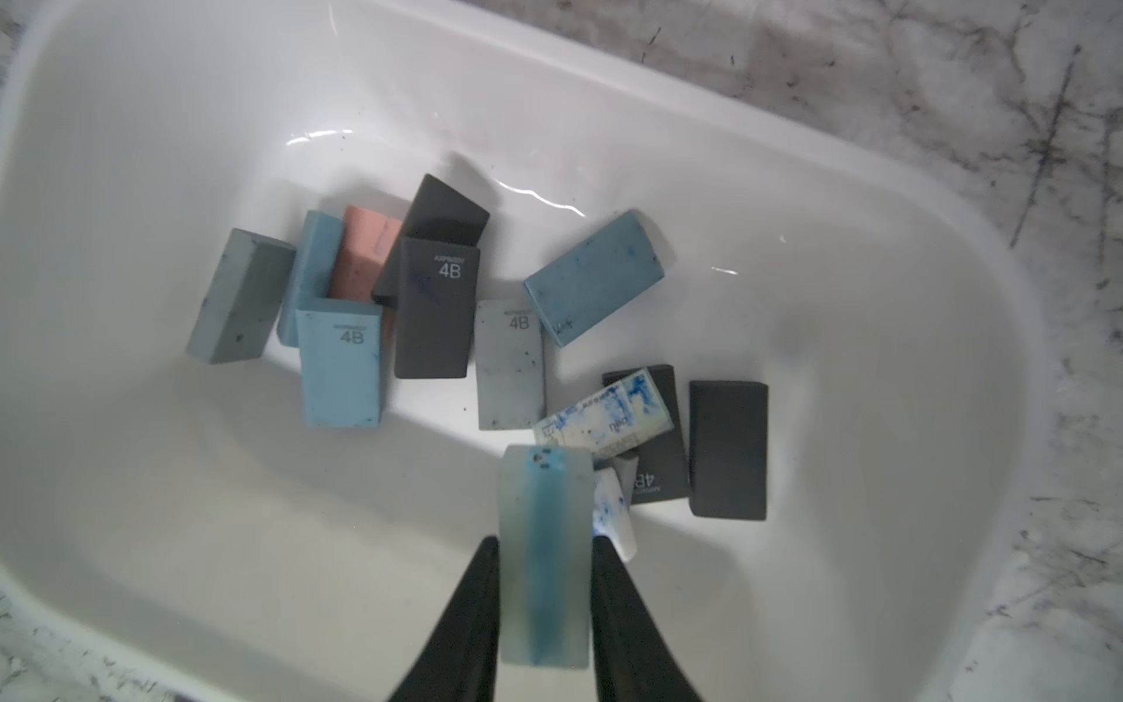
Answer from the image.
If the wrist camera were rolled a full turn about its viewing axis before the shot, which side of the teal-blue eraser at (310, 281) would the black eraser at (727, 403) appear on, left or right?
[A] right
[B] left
[A] right
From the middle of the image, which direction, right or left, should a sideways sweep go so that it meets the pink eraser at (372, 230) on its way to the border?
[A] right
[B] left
[B] left
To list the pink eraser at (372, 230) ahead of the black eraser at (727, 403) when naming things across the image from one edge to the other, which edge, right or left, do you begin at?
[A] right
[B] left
[B] left
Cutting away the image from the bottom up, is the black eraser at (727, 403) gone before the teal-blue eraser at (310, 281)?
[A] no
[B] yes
[B] yes
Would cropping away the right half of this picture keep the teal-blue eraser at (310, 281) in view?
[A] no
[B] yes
[B] yes
